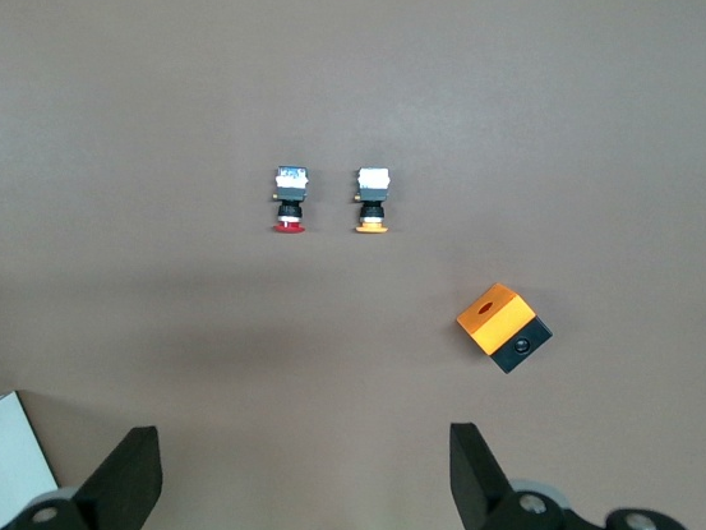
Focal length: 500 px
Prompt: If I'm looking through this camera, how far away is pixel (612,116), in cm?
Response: 60.9 cm

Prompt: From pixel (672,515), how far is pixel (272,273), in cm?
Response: 64.4 cm

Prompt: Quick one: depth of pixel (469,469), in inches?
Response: 5.1 in

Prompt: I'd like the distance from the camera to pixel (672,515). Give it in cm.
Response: 70.1 cm

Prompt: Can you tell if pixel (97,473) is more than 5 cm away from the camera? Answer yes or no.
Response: Yes

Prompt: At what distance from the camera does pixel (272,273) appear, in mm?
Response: 627 mm

